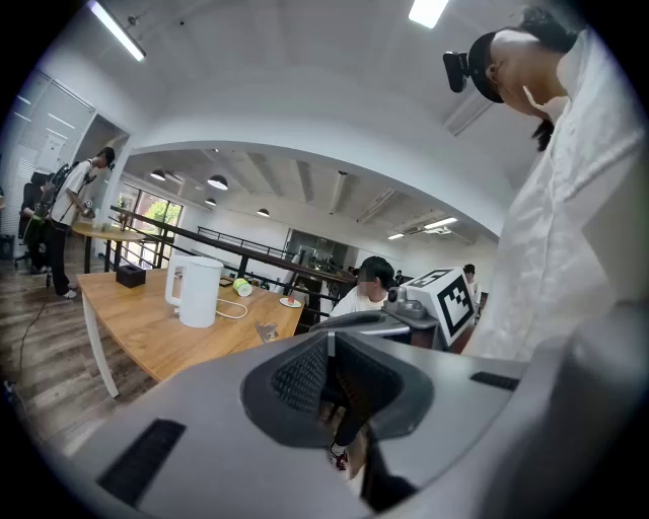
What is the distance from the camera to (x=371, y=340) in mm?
94

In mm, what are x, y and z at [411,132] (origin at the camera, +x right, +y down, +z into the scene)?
(1076, -1611, 1459)

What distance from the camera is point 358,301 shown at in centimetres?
99.1

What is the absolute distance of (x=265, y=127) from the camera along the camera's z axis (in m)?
1.394

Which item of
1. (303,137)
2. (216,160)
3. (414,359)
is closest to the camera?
(414,359)

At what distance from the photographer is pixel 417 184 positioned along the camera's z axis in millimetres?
1474

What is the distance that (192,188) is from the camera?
14.823ft

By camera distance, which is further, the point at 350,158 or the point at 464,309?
the point at 350,158

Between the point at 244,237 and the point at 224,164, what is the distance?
3.060 m

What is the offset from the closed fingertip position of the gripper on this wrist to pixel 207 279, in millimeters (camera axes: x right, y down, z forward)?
(-419, 16, 341)

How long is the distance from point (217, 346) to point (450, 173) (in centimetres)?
262.2

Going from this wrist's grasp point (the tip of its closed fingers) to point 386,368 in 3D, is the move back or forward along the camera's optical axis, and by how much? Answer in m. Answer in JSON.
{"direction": "back", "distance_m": 0.048}

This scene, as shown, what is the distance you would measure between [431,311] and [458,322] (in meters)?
0.035

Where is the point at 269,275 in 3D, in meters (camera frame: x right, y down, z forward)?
(-2.184, 0.618, 5.655)

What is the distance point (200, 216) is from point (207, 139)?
6032 mm

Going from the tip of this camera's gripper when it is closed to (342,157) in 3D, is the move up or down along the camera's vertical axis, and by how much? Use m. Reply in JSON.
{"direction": "up", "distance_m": 1.126}

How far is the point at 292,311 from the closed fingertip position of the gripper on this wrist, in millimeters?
869

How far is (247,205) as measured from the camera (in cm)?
597.5

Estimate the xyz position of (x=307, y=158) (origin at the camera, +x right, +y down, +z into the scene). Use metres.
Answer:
(-0.208, -1.138, 1.542)

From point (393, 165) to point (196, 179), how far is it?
22.294 feet

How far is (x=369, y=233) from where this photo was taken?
6.164m

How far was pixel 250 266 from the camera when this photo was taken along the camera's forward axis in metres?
5.693

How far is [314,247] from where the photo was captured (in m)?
6.353

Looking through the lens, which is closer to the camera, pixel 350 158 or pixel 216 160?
pixel 350 158

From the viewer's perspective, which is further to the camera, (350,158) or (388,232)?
(388,232)

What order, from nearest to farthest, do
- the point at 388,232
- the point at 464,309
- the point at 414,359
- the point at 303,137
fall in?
the point at 414,359 → the point at 464,309 → the point at 303,137 → the point at 388,232

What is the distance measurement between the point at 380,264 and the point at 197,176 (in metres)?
7.150
